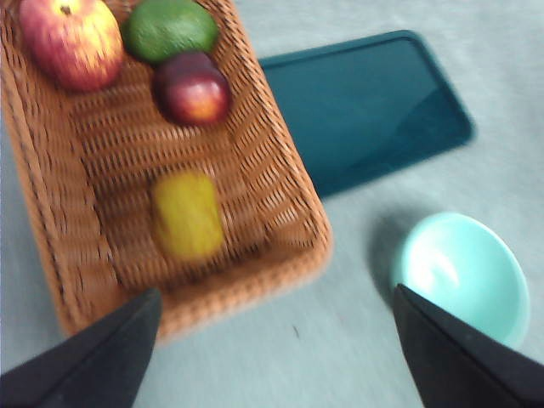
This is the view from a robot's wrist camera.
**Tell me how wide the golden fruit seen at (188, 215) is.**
50 millimeters

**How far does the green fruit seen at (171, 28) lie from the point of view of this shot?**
327 millimeters

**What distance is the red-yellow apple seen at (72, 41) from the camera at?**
285 millimeters

